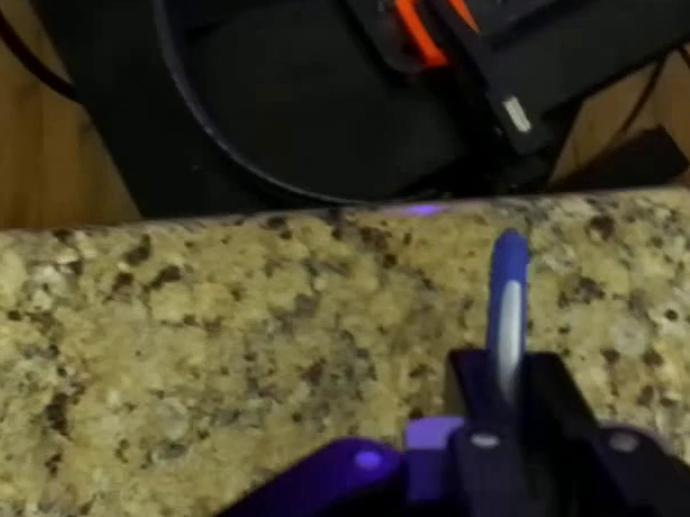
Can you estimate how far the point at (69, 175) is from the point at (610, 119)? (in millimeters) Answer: 821 mm.
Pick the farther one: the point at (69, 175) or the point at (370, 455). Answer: The point at (69, 175).
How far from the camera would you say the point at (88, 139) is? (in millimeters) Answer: 1307 mm.
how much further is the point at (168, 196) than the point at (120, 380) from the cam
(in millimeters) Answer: 149 mm.
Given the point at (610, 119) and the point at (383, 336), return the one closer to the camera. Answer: The point at (383, 336).
